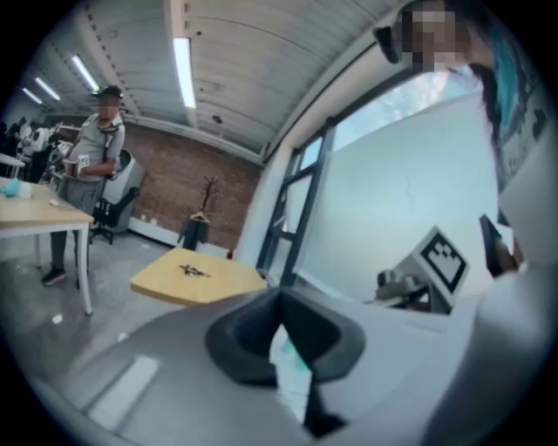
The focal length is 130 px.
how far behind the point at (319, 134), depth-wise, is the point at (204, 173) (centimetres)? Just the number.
106
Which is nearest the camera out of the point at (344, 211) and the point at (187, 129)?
point at (344, 211)
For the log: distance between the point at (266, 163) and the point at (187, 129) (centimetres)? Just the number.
206
